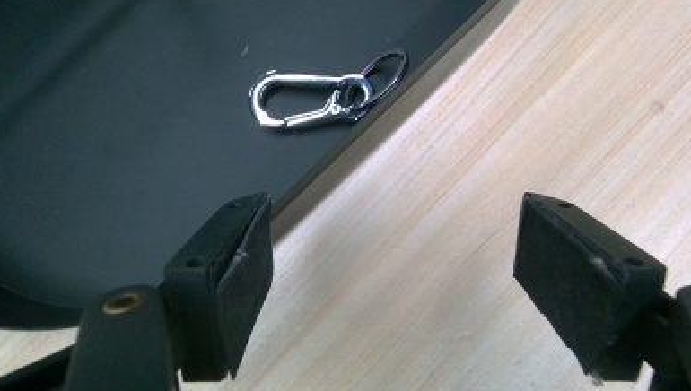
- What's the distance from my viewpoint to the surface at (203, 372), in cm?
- 6.8 cm
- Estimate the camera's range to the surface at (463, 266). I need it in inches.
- 6.1 in
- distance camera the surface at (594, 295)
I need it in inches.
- 2.7 in
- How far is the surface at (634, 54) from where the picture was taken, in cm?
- 16.3 cm
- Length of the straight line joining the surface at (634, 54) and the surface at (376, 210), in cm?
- 13.2 cm
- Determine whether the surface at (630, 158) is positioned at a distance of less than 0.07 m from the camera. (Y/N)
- N
